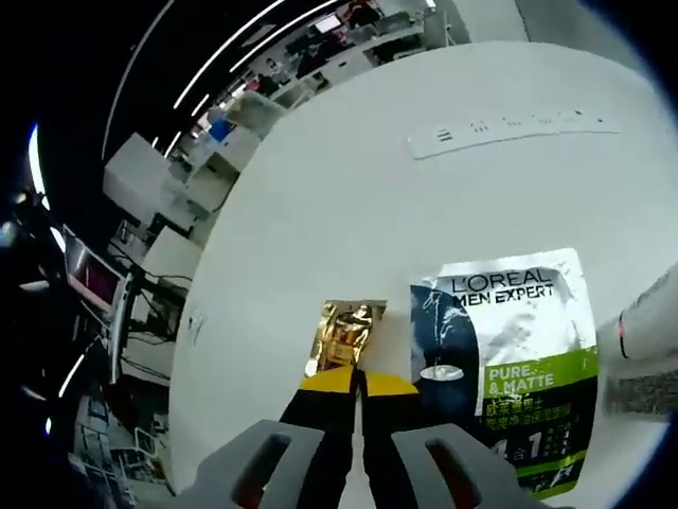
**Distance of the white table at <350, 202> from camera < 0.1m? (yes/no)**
no

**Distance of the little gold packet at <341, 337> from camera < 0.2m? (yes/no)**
yes

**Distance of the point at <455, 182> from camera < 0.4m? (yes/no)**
yes

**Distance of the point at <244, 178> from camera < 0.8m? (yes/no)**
yes

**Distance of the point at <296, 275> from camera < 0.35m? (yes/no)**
yes

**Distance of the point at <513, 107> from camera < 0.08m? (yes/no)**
no

